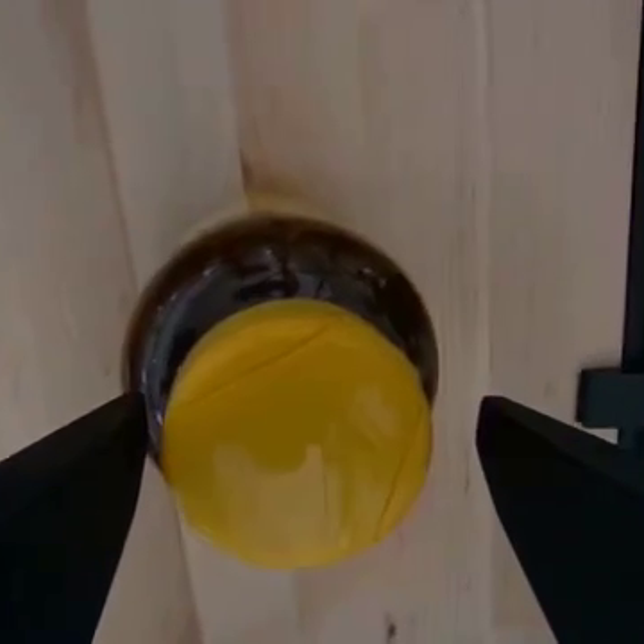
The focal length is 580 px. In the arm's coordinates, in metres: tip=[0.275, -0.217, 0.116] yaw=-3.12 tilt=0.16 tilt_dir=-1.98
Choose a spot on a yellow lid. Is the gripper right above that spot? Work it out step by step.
Yellow lid: pixel (294, 430)
Going straight down, the gripper lands at: (323, 428)
Error right in the picture ≈ -0.007 m
Error up in the picture ≈ 0.005 m
Picture right, in the arm's axes = (cos(yaw), sin(yaw)) = (cos(-3.12), sin(-3.12)) = (-1.000, -0.022)
Picture up, in the arm's axes = (-sin(yaw), cos(yaw)) = (0.022, -1.000)
Move = error right × picture right + error up × picture up = -0.007 × (-1.000, -0.022) + 0.005 × (0.022, -1.000) = (0.007, -0.005) m
New position = tip + move = (0.275, -0.217) + (0.007, -0.005) = (0.282, -0.222) m
Distance to move = √(0.007² + (-0.005)²) = 0.009 m
Lined up (within 0.02 m)? 0.009 < 0.02, so yes
